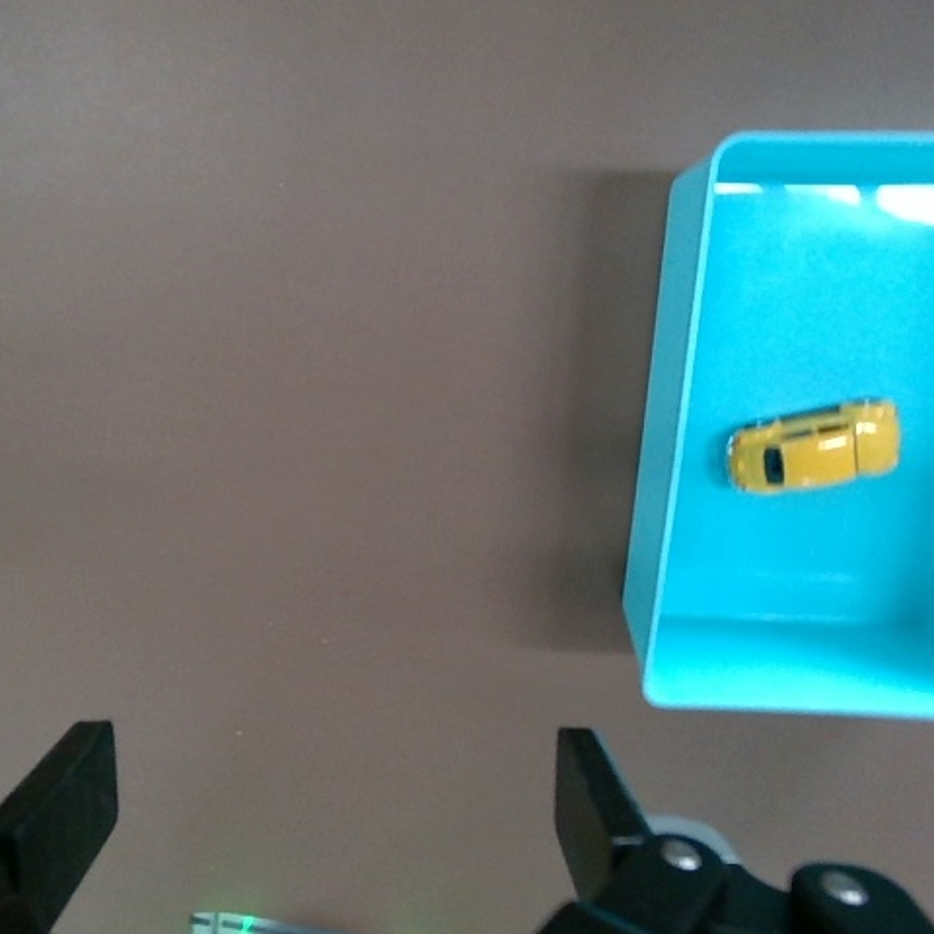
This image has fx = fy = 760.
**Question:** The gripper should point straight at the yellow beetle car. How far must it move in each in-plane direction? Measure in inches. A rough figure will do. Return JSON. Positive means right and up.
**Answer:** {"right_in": 12, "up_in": 2}

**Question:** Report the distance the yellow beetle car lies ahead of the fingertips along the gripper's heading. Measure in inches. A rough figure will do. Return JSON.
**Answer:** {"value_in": 12}

